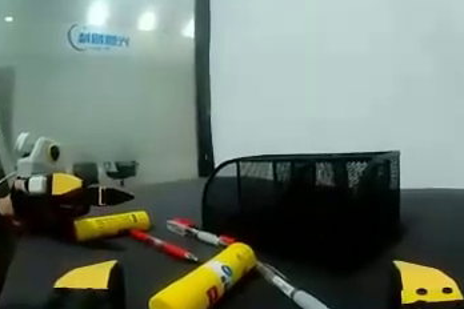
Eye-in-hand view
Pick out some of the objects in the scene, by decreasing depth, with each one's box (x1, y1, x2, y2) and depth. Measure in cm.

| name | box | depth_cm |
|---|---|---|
| red pen | [167, 218, 236, 246] | 37.1 |
| yellow cylindrical tube | [73, 210, 151, 241] | 33.0 |
| red pen | [128, 229, 199, 262] | 28.9 |

